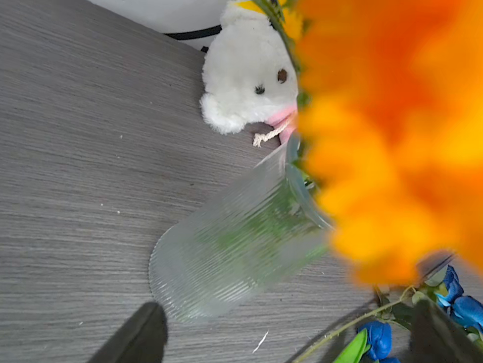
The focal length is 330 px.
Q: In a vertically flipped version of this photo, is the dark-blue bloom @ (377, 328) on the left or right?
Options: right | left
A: right
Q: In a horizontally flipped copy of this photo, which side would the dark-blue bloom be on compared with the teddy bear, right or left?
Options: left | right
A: left
